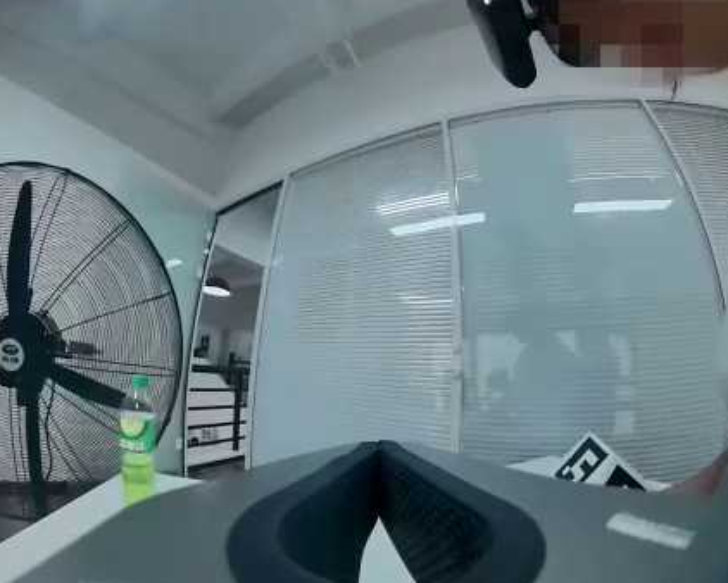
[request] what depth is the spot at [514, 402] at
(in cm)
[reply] 78 cm
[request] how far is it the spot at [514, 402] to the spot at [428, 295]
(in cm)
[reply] 53 cm
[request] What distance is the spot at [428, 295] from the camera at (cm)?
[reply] 105 cm
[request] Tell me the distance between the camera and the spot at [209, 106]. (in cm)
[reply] 211 cm
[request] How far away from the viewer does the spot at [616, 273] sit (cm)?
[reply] 72 cm
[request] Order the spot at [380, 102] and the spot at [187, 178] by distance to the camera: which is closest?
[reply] The spot at [380, 102]
